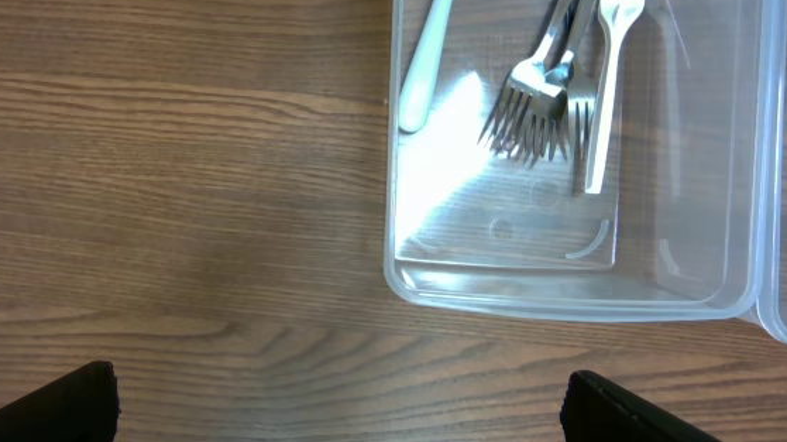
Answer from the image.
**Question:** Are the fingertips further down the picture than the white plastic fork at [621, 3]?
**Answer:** Yes

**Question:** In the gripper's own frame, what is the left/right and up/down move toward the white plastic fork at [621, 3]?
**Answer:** Right 0.19 m and up 0.07 m

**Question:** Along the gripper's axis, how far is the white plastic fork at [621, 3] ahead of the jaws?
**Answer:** 0.27 m

